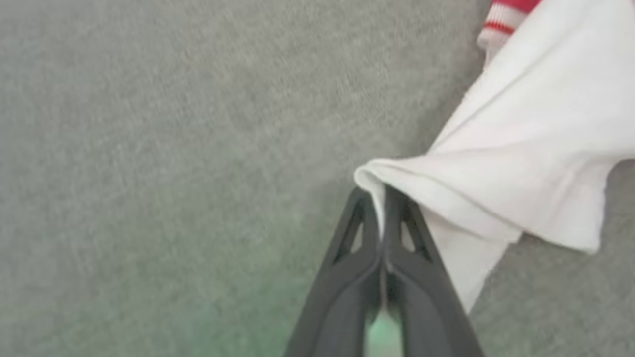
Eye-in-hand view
[request] Estimate the camera's range to the point at <56, 255>. [millimetres]
[reply] 193 mm
[request] What's the distance from my viewpoint to the point at <181, 56>? [millimetres]
[reply] 229 mm
[request] What distance separates the point at <33, 183> from the point at <56, 255>? [millimetres]
[reply] 43 mm
[request] Looking at this photo, what's the depth of the point at <590, 315>? [millimetres]
[reply] 128 mm
